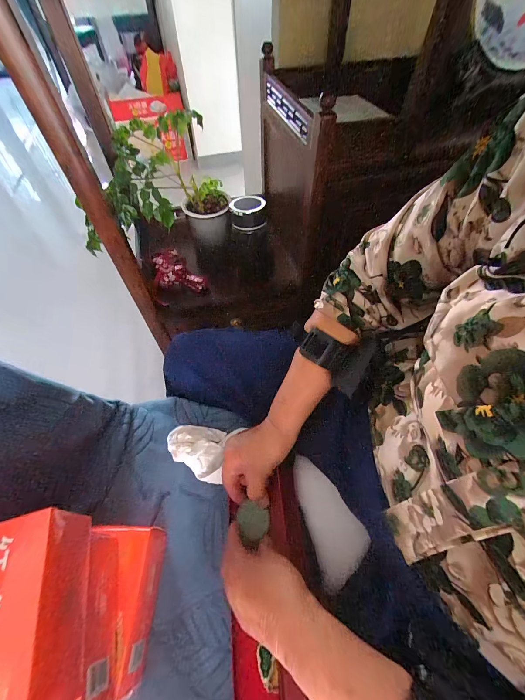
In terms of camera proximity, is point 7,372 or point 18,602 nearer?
point 18,602

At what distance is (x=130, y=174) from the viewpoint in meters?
0.51

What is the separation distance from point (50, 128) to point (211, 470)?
472 mm

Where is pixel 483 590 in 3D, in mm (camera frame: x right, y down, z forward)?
(151, 164, 195)

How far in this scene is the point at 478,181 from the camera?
8.14 inches

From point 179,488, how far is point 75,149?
1.526 feet

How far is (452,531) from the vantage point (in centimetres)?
19.2

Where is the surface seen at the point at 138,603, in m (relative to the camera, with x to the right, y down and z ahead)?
(-0.135, 0.275, 0.312)

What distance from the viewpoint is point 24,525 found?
22.4cm

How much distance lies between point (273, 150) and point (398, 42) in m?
0.27

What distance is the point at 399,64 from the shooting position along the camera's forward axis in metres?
0.52

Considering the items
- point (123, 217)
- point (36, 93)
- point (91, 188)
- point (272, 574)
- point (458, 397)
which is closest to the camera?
point (458, 397)

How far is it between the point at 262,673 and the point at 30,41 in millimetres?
681

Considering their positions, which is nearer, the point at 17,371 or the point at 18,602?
the point at 18,602

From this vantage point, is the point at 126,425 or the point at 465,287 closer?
the point at 465,287

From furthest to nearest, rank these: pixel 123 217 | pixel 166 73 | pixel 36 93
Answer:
pixel 166 73 → pixel 123 217 → pixel 36 93

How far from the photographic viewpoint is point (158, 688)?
0.30 metres

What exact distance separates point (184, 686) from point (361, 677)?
217mm

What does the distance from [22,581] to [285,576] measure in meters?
0.21

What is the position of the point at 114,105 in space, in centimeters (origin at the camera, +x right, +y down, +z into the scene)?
(-92.7, -153.3, 179.9)

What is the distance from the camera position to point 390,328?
1.091 feet

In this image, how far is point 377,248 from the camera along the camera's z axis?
0.989 ft

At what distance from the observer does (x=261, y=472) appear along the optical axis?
338mm
